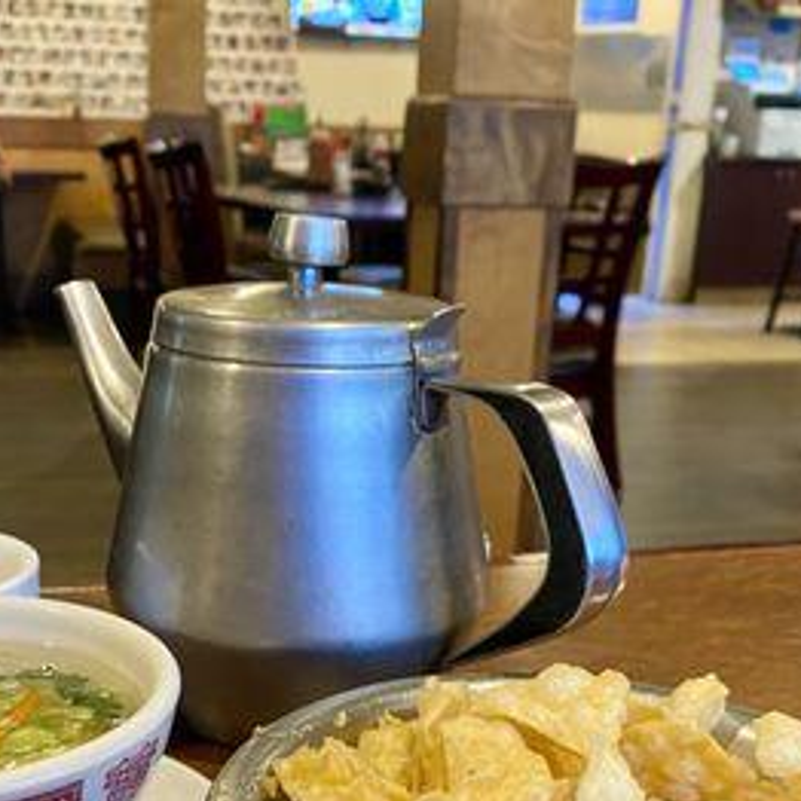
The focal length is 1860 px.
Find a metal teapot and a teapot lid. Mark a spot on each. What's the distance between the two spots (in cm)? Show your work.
Metal teapot: pixel (322, 484), depth ≈ 53.2 cm
Teapot lid: pixel (307, 313), depth ≈ 54.2 cm
Gap in the image plane ≈ 5.1 cm
Depth gap = 54.2 − 53.2 = 1.0 cm
Straight-line distance = √(gap in the image plane² + depth gap²) = √(5.1² + 1.0²) = 5.2 cm
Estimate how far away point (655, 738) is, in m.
0.458
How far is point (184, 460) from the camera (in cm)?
54.5
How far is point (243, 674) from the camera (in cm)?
54.6
